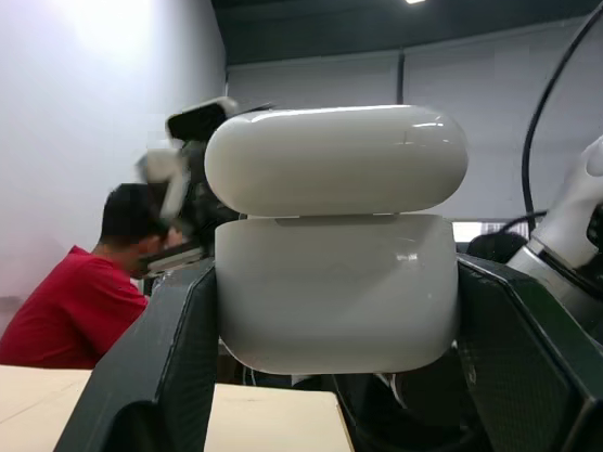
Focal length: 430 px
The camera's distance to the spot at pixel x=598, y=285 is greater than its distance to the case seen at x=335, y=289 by nineteen centimetres.
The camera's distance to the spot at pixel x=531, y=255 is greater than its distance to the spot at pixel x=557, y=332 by twenty-four centimetres.
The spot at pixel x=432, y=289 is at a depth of nine centimetres.
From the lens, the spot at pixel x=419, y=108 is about eight centimetres away.
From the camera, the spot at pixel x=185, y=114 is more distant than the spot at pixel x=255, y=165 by nineteen centimetres.
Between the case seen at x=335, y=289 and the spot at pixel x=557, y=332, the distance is four centimetres.
